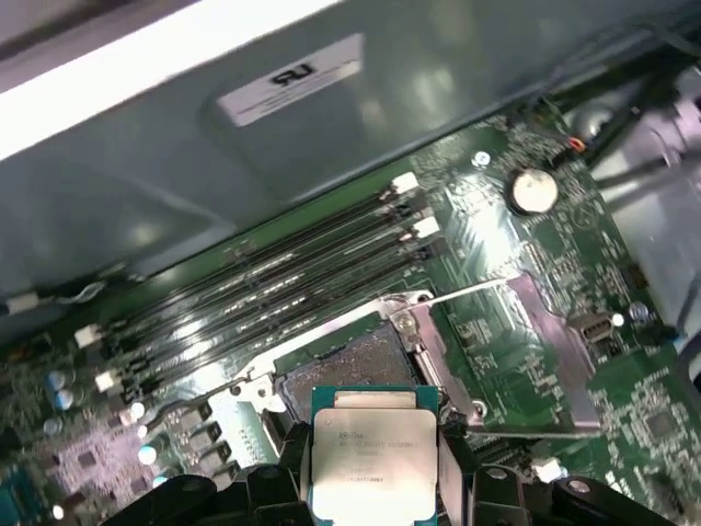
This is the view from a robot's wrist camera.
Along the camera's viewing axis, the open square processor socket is 19 cm out.
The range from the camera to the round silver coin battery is 19 cm.
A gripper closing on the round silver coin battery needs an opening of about 2 cm.
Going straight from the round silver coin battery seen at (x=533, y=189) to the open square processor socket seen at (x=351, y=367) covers 11 cm.
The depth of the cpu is 15 cm.
